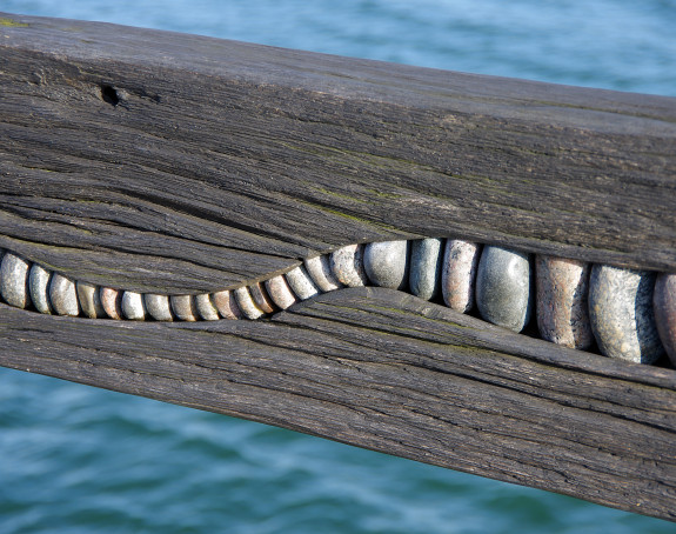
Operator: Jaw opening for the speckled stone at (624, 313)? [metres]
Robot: Something like 0.045 metres.
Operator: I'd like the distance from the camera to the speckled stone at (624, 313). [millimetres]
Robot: About 809 millimetres.
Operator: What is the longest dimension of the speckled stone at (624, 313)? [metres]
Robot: That's around 0.072 metres.
